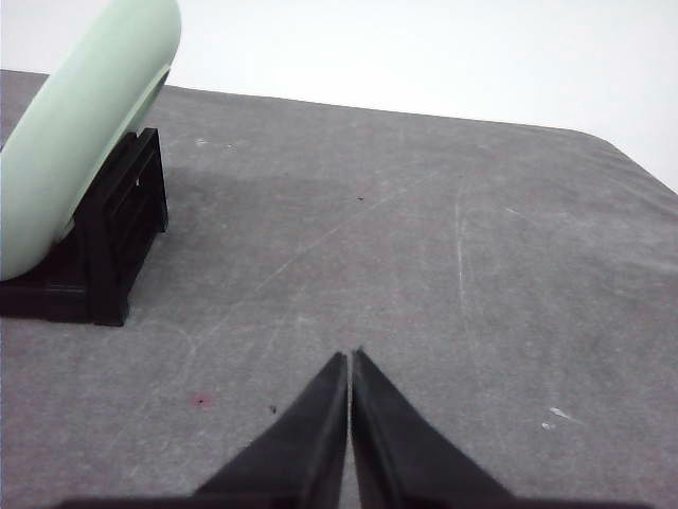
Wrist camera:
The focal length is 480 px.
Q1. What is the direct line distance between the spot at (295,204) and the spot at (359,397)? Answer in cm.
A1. 35.0

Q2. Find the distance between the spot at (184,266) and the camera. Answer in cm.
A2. 33.6

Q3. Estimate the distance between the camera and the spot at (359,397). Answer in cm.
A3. 9.0

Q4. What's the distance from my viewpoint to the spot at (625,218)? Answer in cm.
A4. 48.3

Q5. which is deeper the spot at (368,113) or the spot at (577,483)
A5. spot at (368,113)

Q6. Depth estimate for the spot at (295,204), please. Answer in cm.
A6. 42.9

